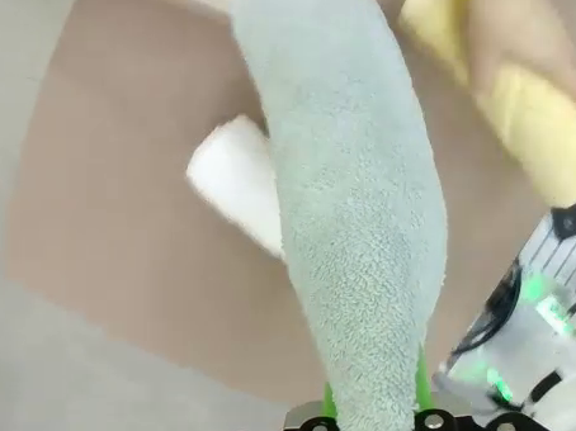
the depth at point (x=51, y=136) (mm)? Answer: 487 mm
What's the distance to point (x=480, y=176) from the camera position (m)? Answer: 0.482 m
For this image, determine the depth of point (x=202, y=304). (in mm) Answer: 544 mm
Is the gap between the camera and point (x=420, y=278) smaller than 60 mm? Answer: no
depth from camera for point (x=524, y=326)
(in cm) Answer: 63.7 cm
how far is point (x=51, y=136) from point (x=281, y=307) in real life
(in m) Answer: 0.342 m
